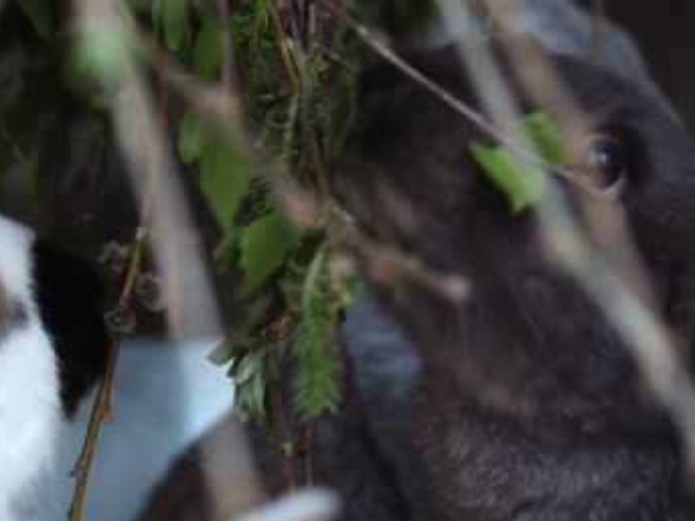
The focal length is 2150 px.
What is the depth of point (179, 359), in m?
0.782
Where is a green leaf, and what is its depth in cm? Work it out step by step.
Pixel: (223, 179)
Endpoints: (217, 136), (229, 228)
Span in the image = √((229 - 217)² + (228 - 136)²) = 93 px
Physical span ≈ 2.4 cm
Depth = focal length × physical span / span in the image = 2150 × 2.4 / 93 = 55.5 cm
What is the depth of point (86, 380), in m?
0.682
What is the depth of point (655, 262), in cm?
63.4
